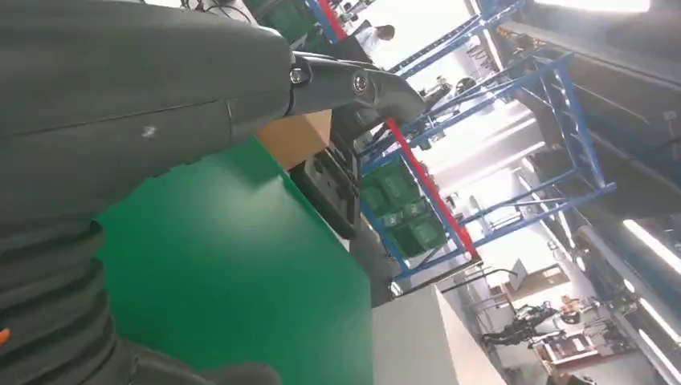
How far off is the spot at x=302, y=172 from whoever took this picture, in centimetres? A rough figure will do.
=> 76 centimetres
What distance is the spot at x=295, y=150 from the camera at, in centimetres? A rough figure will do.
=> 72 centimetres
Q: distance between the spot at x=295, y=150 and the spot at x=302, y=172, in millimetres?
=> 59 millimetres
